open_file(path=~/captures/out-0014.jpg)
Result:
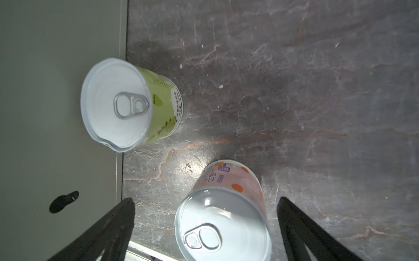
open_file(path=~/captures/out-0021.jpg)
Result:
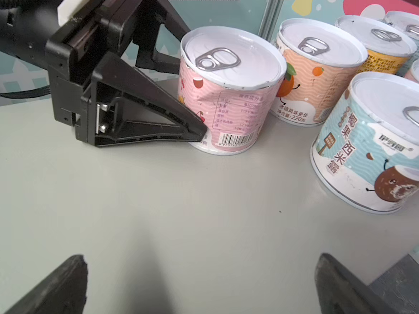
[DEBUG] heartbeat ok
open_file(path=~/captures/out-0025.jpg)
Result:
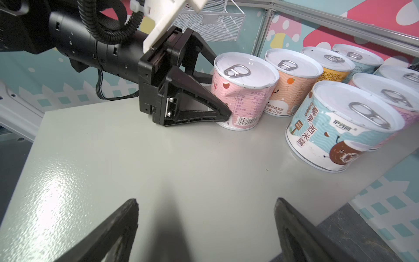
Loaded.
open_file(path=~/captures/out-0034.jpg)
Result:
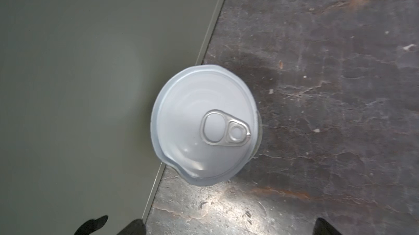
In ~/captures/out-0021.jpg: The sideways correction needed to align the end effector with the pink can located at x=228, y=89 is 2.0 centimetres to the right.
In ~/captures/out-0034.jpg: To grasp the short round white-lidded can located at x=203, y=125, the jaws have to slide left.
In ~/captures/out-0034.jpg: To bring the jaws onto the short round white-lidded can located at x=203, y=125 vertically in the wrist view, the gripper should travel 3.8 centimetres up.
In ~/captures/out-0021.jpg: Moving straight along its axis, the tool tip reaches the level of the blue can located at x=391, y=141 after 5.9 centimetres.
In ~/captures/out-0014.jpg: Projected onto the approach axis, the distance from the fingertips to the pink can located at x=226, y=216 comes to 0.7 centimetres.
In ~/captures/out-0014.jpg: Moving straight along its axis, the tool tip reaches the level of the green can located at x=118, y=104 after 5.9 centimetres.
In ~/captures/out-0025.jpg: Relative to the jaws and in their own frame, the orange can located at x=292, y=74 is 10.5 centimetres to the right, 5.9 centimetres up and 11.7 centimetres forward.
